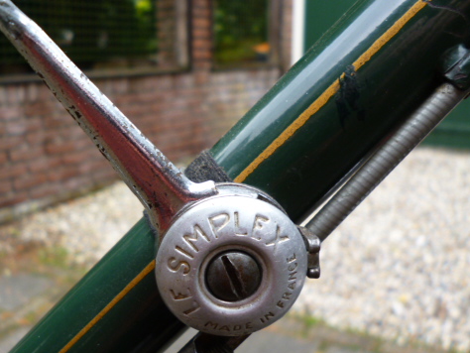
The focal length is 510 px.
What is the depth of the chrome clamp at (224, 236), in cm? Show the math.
Endpoints: (155, 261), (308, 261)
True span ~ 3.3 cm
Apparent span = 308 - 155 = 153 px
Depth = focal length * true span / apparent span = 510 * 3.3 / 153 = 11.0 cm
